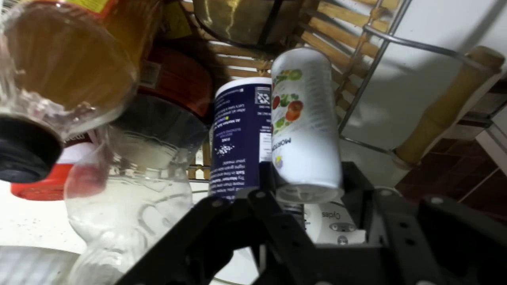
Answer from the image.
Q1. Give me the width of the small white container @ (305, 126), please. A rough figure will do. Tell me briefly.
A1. Probably around 4 cm.

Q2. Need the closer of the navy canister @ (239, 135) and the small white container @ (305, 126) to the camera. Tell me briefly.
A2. That's the small white container.

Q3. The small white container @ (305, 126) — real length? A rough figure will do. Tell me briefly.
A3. I'd put the small white container @ (305, 126) at 10 cm.

